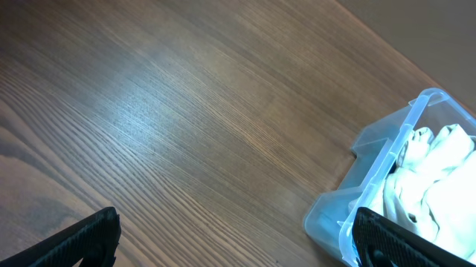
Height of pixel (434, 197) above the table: 13.8 centimeters
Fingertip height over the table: 28.4 centimeters
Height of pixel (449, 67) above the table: 4.1 centimeters
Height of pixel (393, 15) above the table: 4.9 centimeters
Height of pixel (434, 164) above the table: 13.2 centimeters
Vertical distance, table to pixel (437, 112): 12.1 centimeters
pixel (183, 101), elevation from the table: 0.0 centimeters
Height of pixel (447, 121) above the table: 11.9 centimeters
